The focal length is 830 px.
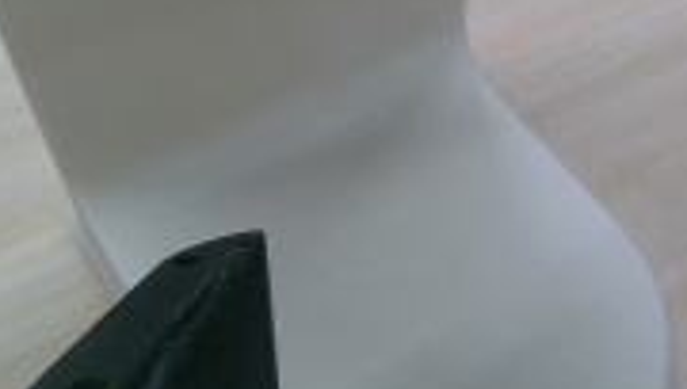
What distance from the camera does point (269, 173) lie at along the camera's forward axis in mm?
227

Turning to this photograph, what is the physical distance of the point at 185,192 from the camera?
22.3 cm

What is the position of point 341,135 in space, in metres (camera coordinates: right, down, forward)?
(0.000, -0.016, 0.233)

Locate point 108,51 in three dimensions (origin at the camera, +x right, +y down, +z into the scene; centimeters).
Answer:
(-5.1, -3.2, 19.8)

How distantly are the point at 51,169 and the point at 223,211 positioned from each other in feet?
0.169

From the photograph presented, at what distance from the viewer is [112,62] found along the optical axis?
0.200 meters

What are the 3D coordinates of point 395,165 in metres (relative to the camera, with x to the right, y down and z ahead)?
(0.015, -0.008, 0.227)

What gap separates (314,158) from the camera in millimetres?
229

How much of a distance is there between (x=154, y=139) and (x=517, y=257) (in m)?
0.095

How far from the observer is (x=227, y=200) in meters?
0.222

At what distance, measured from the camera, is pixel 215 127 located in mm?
222

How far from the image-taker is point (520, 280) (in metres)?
0.202

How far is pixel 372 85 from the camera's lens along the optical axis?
0.773ft

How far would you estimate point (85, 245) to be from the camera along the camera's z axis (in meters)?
0.219
